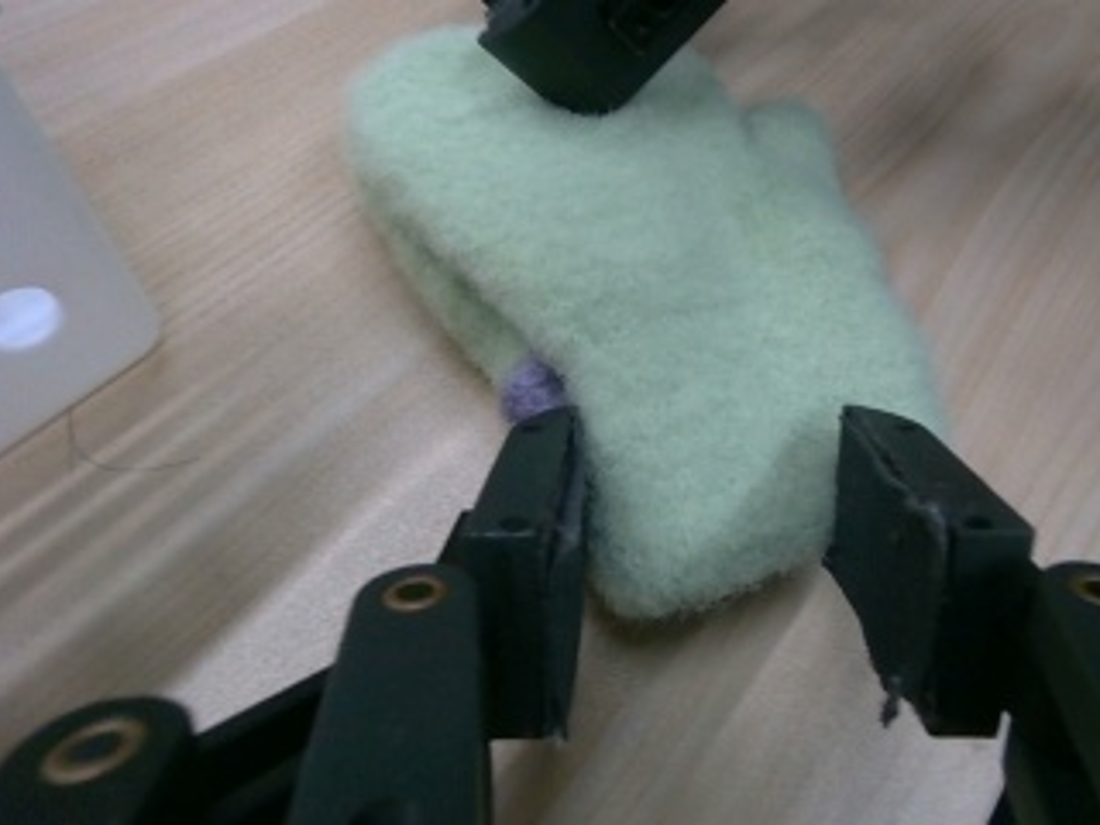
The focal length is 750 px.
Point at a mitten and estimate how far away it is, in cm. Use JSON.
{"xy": [665, 293], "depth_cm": 9.2}
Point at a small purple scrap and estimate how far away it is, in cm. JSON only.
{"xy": [531, 390], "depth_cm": 9.6}
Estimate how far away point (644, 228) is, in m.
0.095
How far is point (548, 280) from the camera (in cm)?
9.0
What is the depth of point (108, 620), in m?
0.096
